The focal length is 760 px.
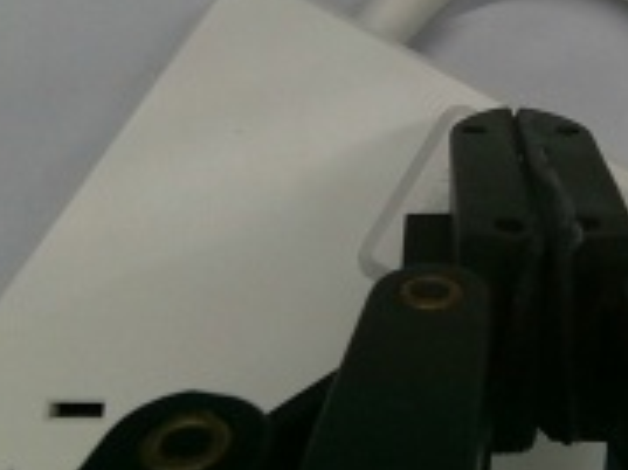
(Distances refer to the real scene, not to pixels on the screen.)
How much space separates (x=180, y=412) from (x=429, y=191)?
55mm

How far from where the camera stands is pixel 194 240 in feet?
0.38

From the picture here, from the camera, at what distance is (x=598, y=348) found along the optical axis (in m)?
0.08

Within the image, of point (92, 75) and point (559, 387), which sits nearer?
point (559, 387)

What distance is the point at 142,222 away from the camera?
4.69 inches

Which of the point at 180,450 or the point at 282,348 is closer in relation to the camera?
the point at 180,450

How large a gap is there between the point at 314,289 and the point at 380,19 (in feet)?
0.17

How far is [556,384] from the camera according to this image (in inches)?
3.10

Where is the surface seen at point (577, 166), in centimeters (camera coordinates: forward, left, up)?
(8.5, -3.1, 0.8)

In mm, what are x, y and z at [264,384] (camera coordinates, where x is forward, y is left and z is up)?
(111, 6, -20)

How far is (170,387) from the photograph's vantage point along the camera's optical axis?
0.11 m

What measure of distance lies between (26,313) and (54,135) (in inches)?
1.74

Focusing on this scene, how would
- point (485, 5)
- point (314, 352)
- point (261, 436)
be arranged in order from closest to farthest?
1. point (261, 436)
2. point (314, 352)
3. point (485, 5)

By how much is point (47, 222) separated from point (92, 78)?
2.8cm

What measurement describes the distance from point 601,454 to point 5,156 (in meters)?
0.12

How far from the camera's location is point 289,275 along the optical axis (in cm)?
11.3

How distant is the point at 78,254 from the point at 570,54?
0.09 meters

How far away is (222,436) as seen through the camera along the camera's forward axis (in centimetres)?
6.4

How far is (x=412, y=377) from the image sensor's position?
0.209 feet

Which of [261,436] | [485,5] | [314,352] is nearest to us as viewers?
[261,436]

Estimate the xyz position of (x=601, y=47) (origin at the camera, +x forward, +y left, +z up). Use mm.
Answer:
(133, -54, 35)

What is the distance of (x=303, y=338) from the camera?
0.363 ft
